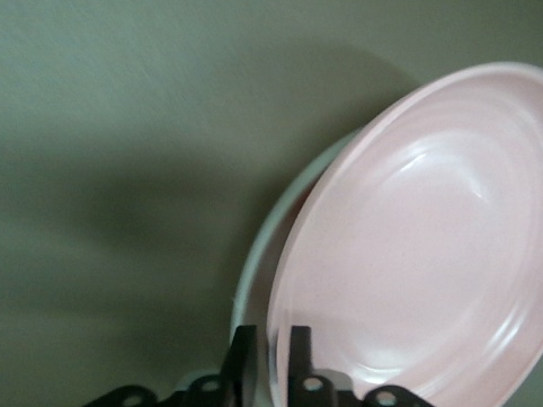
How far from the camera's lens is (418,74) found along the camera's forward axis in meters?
0.227

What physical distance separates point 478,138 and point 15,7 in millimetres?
192

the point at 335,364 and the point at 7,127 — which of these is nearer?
the point at 7,127

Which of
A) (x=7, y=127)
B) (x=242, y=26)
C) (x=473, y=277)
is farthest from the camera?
(x=473, y=277)

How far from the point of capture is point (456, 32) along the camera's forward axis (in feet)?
0.753

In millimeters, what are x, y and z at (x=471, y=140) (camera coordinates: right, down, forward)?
(87, -28, 184)

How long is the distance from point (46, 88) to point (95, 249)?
0.224ft

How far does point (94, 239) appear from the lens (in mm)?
191

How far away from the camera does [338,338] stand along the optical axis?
0.639ft

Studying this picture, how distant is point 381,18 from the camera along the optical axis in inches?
8.41

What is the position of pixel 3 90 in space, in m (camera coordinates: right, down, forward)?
(-0.101, -0.043, 0.170)

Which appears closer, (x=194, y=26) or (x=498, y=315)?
(x=194, y=26)

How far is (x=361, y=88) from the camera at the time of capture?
21.8 centimetres

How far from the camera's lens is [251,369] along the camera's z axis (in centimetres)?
14.7

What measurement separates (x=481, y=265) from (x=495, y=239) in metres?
0.015

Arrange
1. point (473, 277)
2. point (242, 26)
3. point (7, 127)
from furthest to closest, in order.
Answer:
point (473, 277)
point (242, 26)
point (7, 127)

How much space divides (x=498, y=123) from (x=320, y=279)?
0.101 m

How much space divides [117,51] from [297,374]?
5.57 inches

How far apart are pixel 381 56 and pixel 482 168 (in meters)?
0.076

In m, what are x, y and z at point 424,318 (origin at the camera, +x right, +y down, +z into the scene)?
(0.076, 0.057, 0.213)

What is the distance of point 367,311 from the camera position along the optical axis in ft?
0.655

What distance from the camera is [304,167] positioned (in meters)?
0.216

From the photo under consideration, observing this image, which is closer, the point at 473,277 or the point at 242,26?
the point at 242,26
